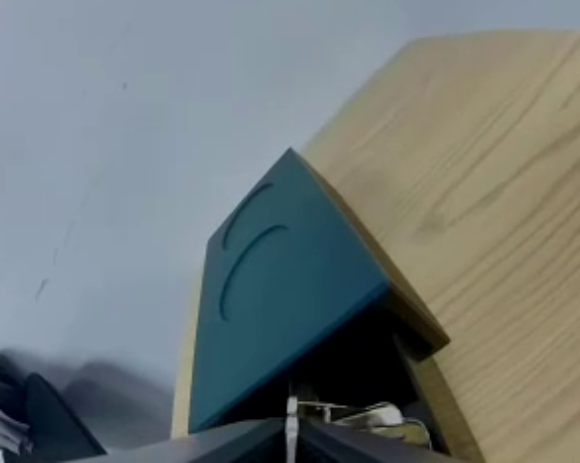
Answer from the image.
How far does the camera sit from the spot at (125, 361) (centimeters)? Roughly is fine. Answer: Roughly 65 cm
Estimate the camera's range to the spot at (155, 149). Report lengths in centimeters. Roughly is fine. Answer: Roughly 48 cm
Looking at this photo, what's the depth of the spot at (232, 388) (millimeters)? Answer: Roughly 142 mm
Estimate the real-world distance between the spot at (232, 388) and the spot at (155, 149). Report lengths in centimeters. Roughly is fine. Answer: Roughly 45 cm
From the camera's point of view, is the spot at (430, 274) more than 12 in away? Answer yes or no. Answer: No
